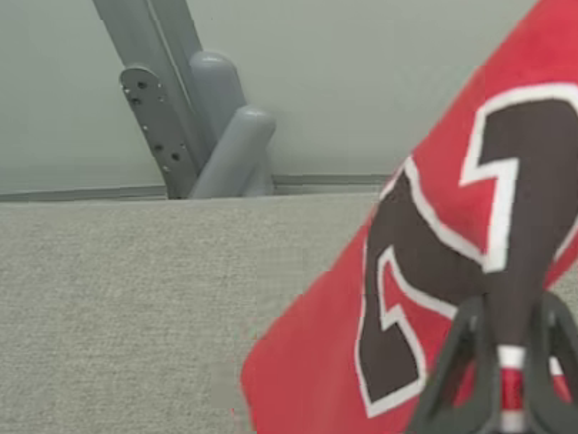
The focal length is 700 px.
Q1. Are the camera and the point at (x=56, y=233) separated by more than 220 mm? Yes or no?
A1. yes

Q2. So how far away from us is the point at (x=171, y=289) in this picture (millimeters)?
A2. 377 mm

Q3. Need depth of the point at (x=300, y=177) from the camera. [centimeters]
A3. 81.3 cm

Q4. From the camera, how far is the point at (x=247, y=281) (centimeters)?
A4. 37.3 cm

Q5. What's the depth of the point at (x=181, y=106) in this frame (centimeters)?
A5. 74.8 cm

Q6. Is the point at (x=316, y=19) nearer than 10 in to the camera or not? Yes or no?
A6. no

